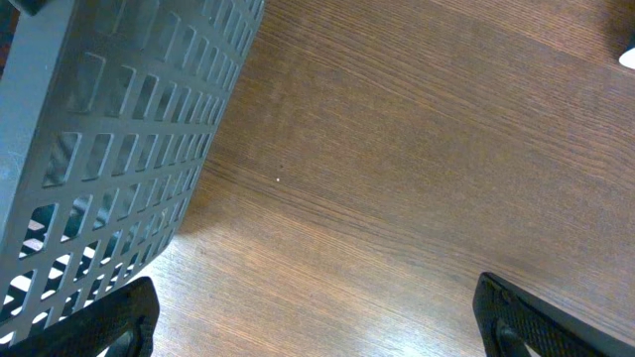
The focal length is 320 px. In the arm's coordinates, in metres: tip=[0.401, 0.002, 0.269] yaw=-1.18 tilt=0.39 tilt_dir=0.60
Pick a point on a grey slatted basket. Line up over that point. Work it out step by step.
Grey slatted basket: at (124, 65)
Where the gripper would land: (338, 191)
Error right in the image ≈ -0.098 m
Error up in the image ≈ 0.083 m
Image right, in the arm's axes = (cos(yaw), sin(yaw)) = (cos(-1.18), sin(-1.18)) = (0.381, -0.925)
Image up, in the arm's axes = (-sin(yaw), cos(yaw)) = (0.925, 0.381)
Move = error right × image right + error up × image up = -0.098 × (0.381, -0.925) + 0.083 × (0.925, 0.381) = (0.039, 0.122) m
New position = tip + move = (0.401, 0.002) + (0.039, 0.122) = (0.440, 0.124) m
Distance to move = √(0.039² + 0.122²) = 0.128 m
Already lined up (within 0.02 m)? 0.128 ≥ 0.02, so no
